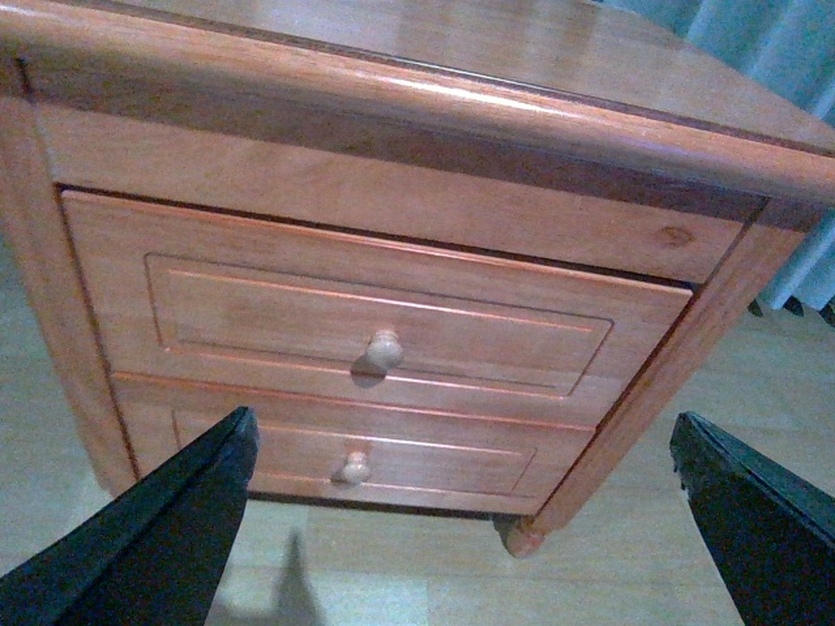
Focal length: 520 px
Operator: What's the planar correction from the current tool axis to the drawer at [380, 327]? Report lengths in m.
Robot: left: 0.032 m / down: 0.100 m
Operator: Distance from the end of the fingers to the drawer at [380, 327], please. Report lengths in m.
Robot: about 0.232 m
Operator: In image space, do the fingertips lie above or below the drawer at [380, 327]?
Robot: below
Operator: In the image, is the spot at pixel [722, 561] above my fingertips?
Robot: no
